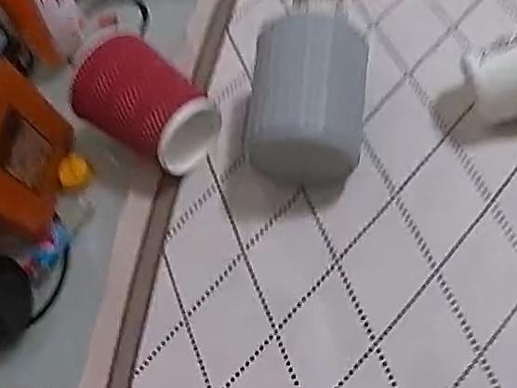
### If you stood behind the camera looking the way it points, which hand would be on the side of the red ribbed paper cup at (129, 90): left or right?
Left.

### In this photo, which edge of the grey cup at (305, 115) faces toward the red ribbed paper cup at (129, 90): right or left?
Left.

